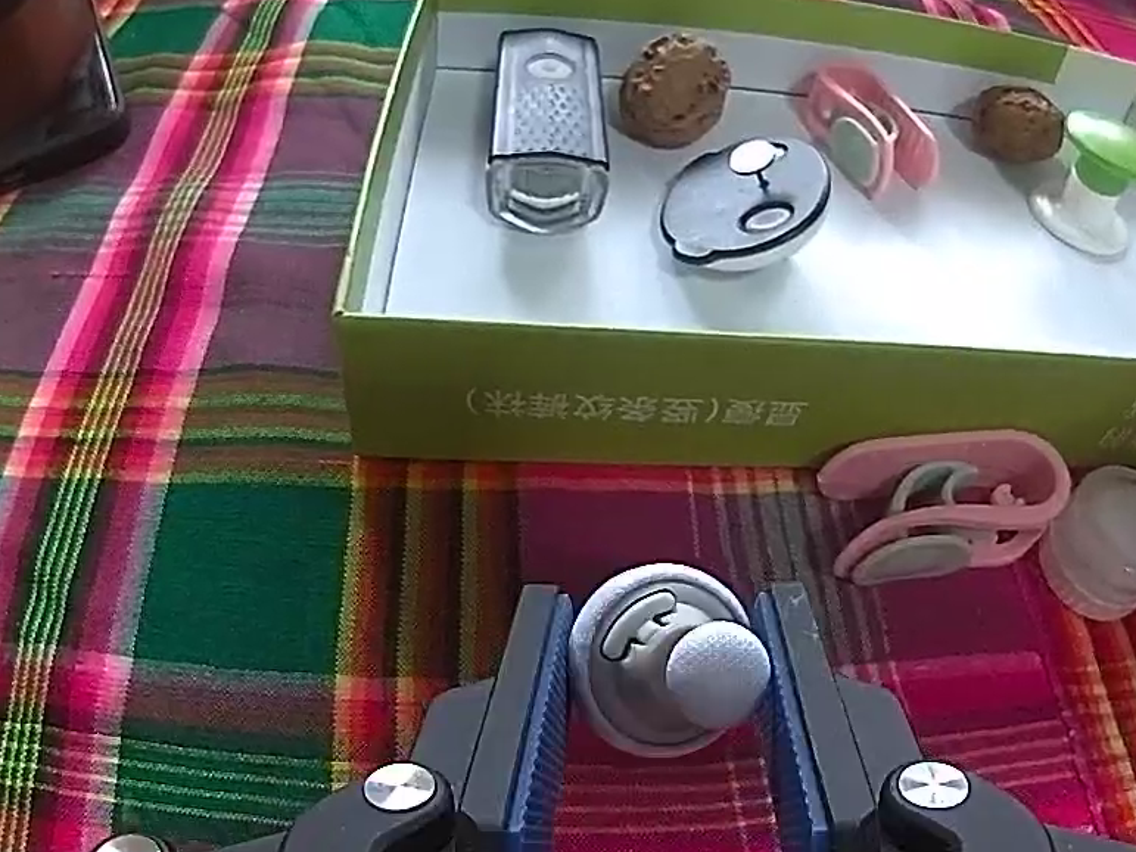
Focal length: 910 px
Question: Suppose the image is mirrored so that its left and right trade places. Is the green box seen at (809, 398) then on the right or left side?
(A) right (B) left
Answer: B

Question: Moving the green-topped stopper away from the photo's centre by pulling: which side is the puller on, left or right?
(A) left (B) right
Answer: B

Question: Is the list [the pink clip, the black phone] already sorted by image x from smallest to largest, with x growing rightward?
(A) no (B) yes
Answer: A

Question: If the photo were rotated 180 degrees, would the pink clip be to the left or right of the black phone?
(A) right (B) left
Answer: B

